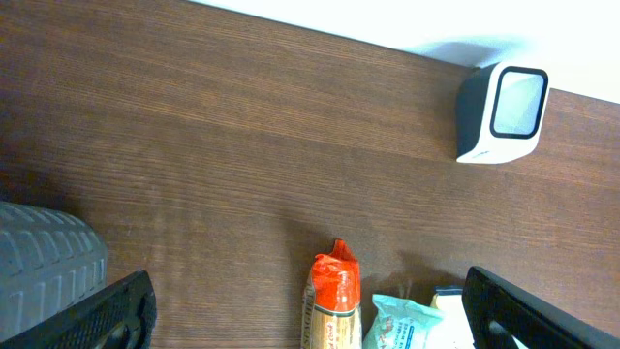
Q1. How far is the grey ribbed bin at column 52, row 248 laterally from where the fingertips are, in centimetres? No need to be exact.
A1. left: 19

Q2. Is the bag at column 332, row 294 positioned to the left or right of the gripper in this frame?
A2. right

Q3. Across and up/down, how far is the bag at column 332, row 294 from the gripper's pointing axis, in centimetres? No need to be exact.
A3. right: 2, then down: 19

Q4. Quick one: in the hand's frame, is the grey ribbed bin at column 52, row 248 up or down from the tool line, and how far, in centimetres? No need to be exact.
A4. down: 8

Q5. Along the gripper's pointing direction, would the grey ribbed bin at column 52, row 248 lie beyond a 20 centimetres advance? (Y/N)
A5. N

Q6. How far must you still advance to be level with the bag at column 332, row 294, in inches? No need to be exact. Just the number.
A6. 7

